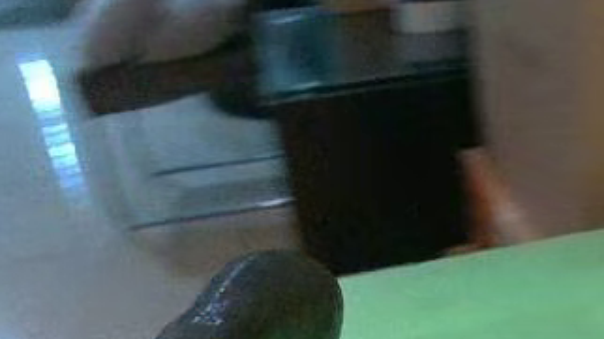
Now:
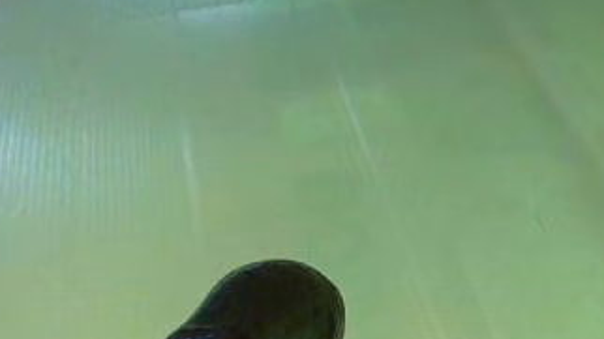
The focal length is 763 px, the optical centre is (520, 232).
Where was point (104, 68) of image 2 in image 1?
out of view
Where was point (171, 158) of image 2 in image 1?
out of view
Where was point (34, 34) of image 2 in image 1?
out of view
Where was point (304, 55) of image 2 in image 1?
out of view
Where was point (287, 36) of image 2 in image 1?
out of view
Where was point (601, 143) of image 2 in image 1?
out of view
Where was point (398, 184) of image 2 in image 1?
out of view
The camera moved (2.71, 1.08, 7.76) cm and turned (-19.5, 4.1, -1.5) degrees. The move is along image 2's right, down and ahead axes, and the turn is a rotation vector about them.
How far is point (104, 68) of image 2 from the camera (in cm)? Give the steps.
In image 1: out of view, so can't triangulate
Estimated depth ≈ 31.9 cm
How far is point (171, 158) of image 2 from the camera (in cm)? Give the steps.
In image 1: out of view, so can't triangulate
Estimated depth ≈ 28.1 cm
